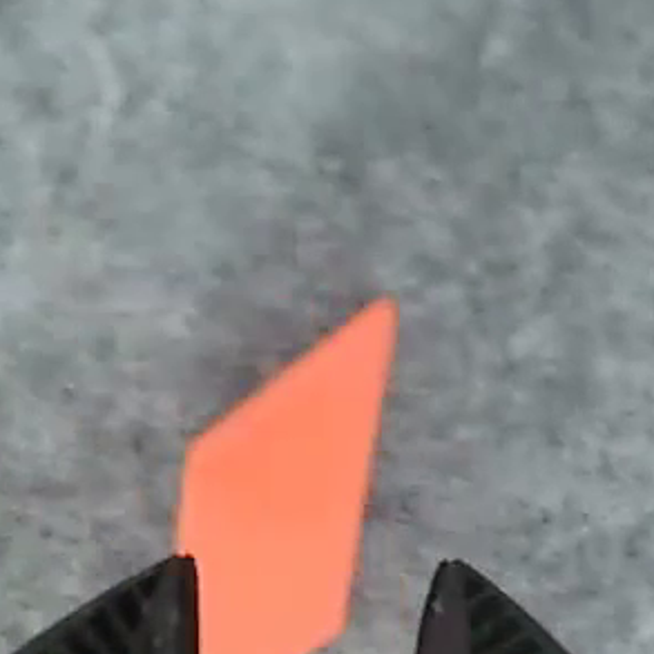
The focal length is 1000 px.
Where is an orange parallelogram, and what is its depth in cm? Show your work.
Position in the image: (273, 476)
Edges: (178, 512), (359, 543)
Apparent size = √((359 - 178)² + (543 - 512)²) = 184 px
Real size ≈ 2.8 cm
Depth = focal length · real size / apparent size = 1000 · 2.8 / 184 = 15.2 cm
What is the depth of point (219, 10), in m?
0.137
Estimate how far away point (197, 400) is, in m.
0.149
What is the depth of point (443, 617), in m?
0.115
